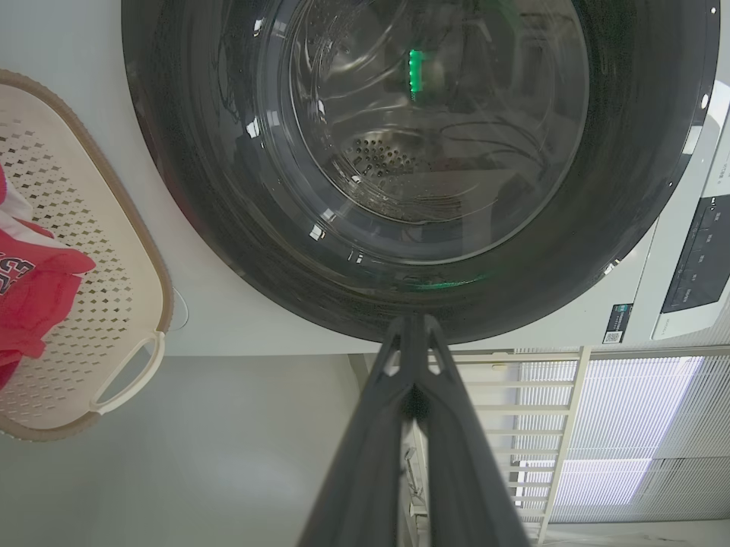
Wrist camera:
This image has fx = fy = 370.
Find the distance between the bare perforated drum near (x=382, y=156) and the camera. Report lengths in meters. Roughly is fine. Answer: 0.41m.
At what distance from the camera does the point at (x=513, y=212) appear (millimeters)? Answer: 386mm.
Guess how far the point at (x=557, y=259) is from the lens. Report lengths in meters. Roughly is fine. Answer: 0.36m.
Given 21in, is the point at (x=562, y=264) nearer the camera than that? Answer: Yep.
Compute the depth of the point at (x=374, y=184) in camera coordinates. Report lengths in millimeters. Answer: 425mm.
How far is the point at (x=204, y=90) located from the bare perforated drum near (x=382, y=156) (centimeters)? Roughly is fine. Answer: 18cm.
